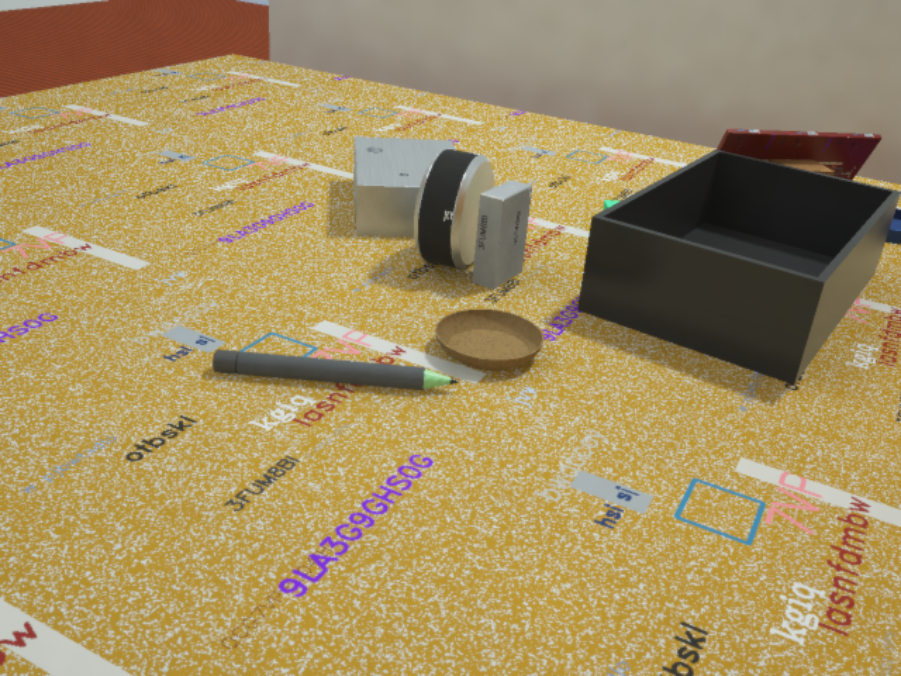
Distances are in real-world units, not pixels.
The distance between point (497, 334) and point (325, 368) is 12.5 centimeters.
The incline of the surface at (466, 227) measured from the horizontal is 90°.
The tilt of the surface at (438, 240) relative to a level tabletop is 76°.
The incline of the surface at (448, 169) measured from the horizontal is 31°.
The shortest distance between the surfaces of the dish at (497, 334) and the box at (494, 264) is 5.8 centimeters.
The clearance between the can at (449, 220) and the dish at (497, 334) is 6.8 centimeters.
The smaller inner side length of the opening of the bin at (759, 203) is 14.0 centimeters.
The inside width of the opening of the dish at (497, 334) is 6.6 centimeters.
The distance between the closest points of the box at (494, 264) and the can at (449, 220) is 1.0 centimeters.
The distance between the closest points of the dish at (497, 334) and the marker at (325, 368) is 2.1 centimeters.
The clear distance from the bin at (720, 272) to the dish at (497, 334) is 6.1 centimeters.
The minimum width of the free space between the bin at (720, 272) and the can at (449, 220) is 9.0 centimeters.
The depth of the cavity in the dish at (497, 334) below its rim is 1.1 centimeters.
